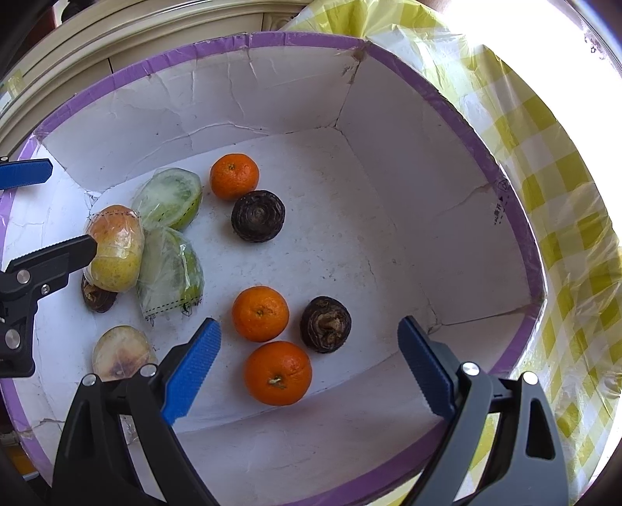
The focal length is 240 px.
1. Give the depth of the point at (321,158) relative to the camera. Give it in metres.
about 0.228 metres
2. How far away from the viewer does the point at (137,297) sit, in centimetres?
about 15.8 centimetres
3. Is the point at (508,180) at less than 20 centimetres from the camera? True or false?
true
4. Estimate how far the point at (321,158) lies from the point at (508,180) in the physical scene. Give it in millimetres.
about 174 millimetres
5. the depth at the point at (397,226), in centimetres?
about 21.4 centimetres
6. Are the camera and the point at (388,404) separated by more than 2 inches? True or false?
true
